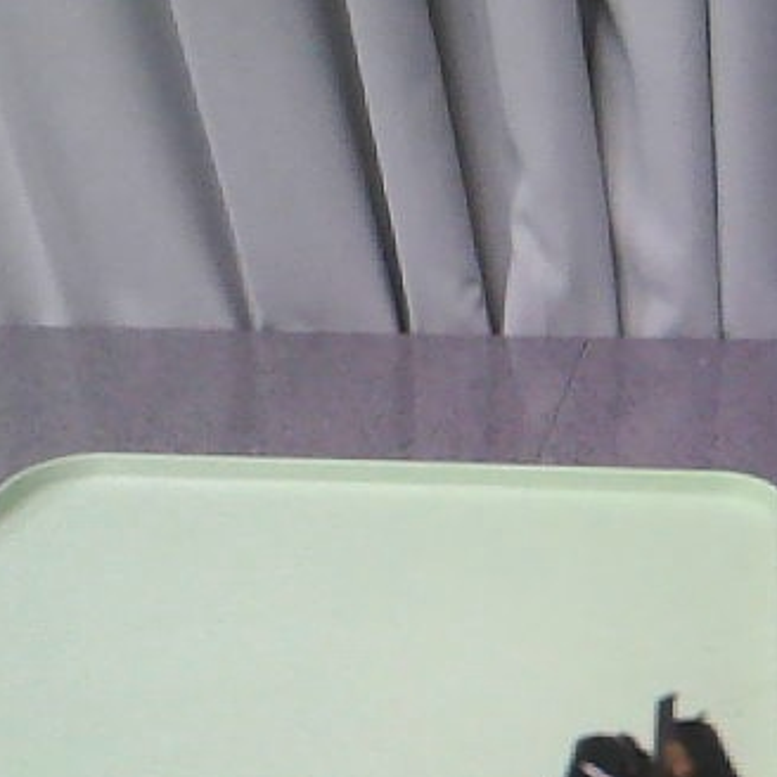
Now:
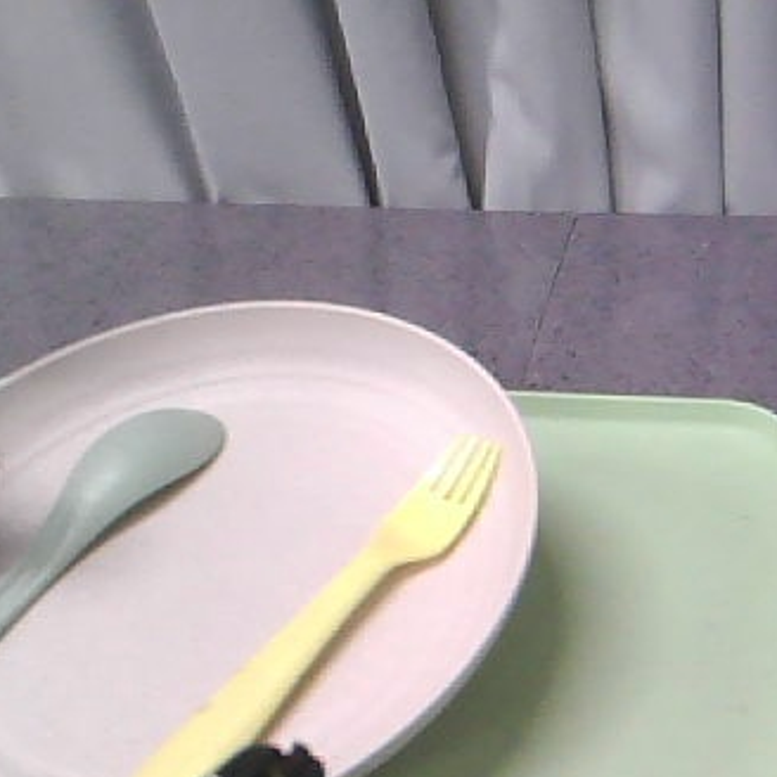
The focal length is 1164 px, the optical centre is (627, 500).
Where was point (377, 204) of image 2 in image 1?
[406, 331]
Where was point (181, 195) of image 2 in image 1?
[229, 323]
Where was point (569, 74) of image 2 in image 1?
[582, 215]
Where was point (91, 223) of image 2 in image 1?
[146, 347]
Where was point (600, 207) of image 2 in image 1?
[609, 333]
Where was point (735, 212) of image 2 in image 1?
[731, 336]
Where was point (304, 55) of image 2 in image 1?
[348, 199]
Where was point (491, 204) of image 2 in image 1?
[510, 331]
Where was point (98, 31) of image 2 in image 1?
[165, 180]
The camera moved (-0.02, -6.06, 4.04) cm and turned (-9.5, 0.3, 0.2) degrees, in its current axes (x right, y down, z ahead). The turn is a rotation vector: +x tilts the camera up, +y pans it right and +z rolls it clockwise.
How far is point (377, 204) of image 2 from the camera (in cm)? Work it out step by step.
Same point in image 1: (406, 331)
Lens distortion: small
Corrected for the turn = (406, 331) rotated by (9.5, -0.3, -0.2) degrees = (390, 128)
Shift in y = 128 - 204 = -76 px
Pixels from centre = 128 - 500 = -372 px
Depth = (focal length × move down - pixels from centre × move ahead) / shift = (1164 × (-6.06) - (-372) × 4.04) / (-76) = (-7053.84 - (-1502.88)) / (-76) = -5550.96 / (-76) = 73.0 cm
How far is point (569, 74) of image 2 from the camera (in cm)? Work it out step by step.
Same point in image 1: (582, 215)
Lens distortion: small
Corrected for the turn = (582, 215) rotated by (9.5, -0.3, -0.2) degrees = (572, 0)
Shift in y = 0 - 74 = -74 px
Pixels from centre = 0 - 500 = -500 px
Depth = (focal length × move down - pixels from centre × move ahead) / shift = (1164 × (-6.06) - (-500) × 4.04) / (-74) = (-7053.84 - (-2020)) / (-74) = -5033.84 / (-74) = 68.0 cm
